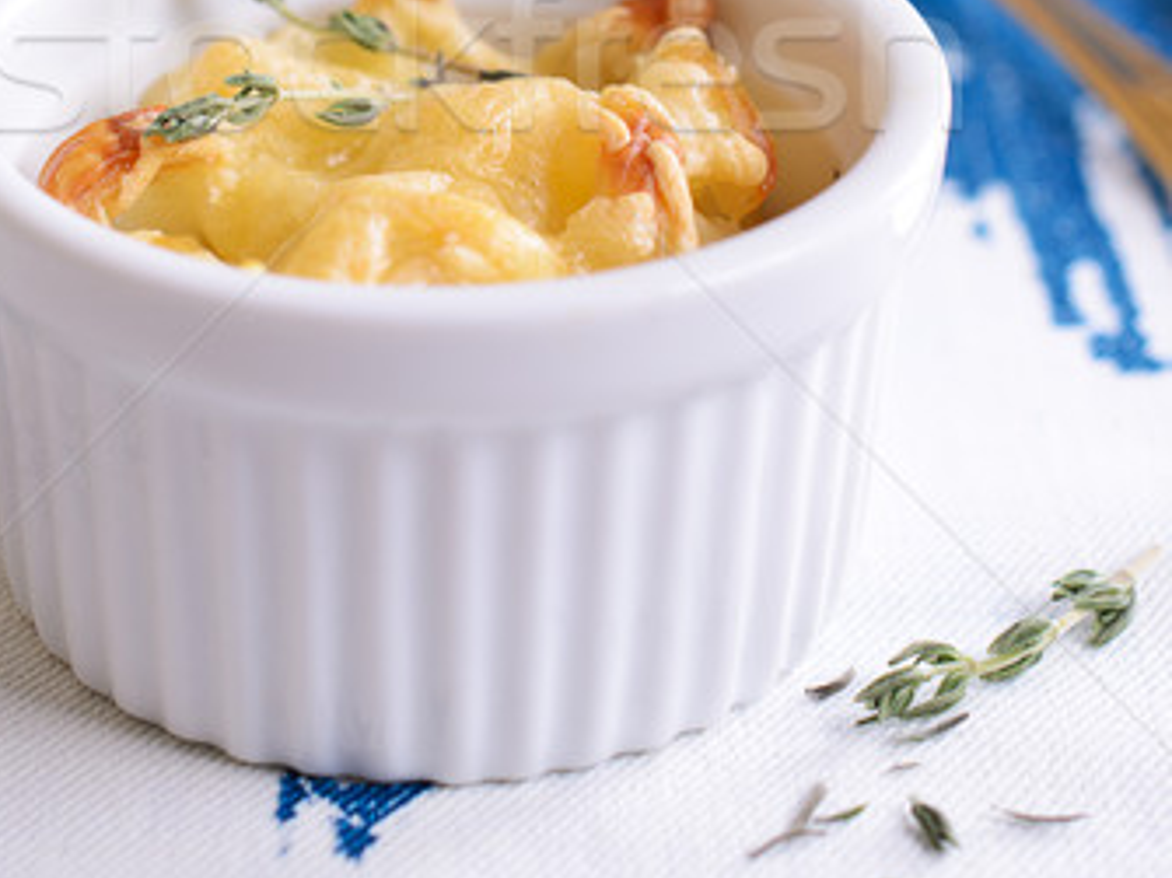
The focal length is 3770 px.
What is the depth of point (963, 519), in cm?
35.6
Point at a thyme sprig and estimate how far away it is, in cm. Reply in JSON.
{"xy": [327, 26], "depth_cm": 36.2}
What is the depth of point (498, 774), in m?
0.322
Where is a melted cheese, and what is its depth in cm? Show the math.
Location: (442, 148)
Endpoints: (43, 176), (764, 134)
Apparent span = √((764 − 43)² + (176 − 134)²) = 722 px
Physical span ≈ 6.3 cm
Distance from the camera = focal length × physical span ÷ apparent span = 3770 × 6.3 ÷ 722 = 32.9 cm
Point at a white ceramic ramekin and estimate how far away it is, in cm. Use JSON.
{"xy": [414, 411], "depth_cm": 30.2}
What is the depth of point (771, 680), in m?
0.332
